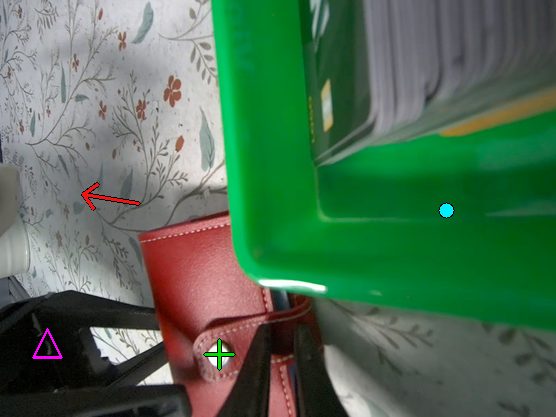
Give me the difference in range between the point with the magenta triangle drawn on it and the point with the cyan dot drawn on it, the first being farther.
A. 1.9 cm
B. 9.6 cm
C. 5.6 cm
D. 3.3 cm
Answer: C
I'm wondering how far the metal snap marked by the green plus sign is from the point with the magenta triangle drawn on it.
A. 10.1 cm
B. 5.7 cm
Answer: A
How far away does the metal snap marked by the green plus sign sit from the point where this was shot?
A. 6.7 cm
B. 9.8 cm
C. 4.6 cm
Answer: B
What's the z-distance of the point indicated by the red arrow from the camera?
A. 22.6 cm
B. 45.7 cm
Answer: A
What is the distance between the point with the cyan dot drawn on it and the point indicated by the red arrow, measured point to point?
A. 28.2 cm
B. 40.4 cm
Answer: A
